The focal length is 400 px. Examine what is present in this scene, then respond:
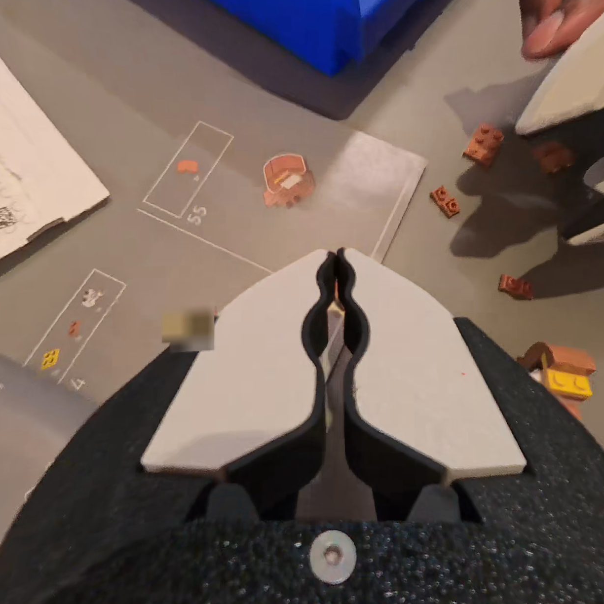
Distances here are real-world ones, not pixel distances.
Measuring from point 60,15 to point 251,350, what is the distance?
271 mm

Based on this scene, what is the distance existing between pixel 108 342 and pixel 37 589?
14.6 centimetres

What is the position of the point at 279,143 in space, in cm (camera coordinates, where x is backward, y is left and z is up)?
(-21.3, 1.1, 8.7)

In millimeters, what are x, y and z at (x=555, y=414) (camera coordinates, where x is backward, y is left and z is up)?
(-69, -46, -20)

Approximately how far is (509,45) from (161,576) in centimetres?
29.9

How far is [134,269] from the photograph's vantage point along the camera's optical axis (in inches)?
7.82

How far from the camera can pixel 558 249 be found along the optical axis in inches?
7.64

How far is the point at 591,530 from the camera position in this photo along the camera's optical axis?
5.3 cm

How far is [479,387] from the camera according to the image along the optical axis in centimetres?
7.5

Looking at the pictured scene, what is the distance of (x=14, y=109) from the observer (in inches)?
8.67

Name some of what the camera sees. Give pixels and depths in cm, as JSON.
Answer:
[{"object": "open instruction booklet", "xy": [223, 222], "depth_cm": 20.3}]

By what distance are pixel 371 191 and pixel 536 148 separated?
9.9 centimetres

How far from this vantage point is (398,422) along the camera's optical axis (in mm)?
70

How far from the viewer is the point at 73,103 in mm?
226

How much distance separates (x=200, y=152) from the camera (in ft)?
0.70
